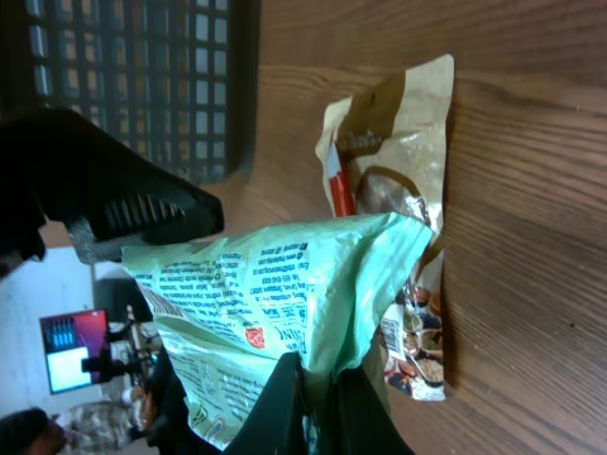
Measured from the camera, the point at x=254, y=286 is 9.4 cm away.
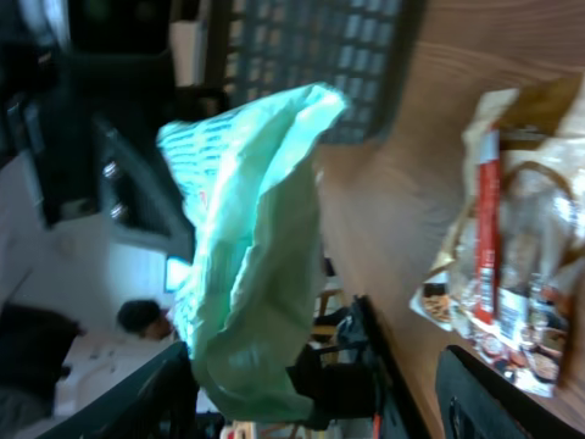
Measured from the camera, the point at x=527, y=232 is 27.3 cm away.
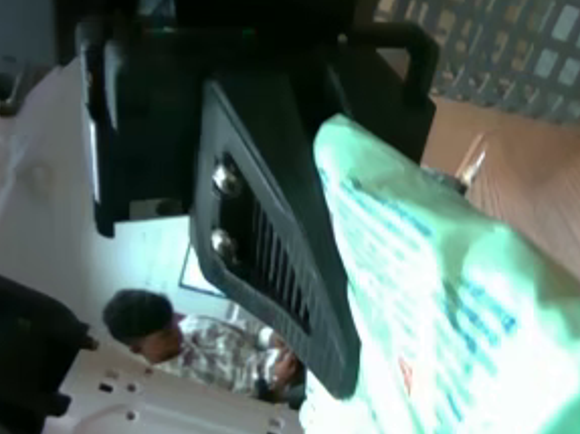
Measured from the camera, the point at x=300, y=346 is 15.1 cm away.
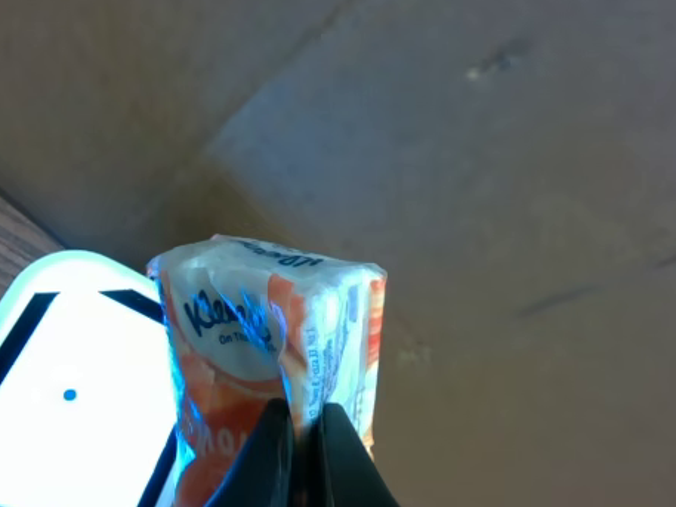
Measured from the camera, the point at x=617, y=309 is 19.1 cm away.
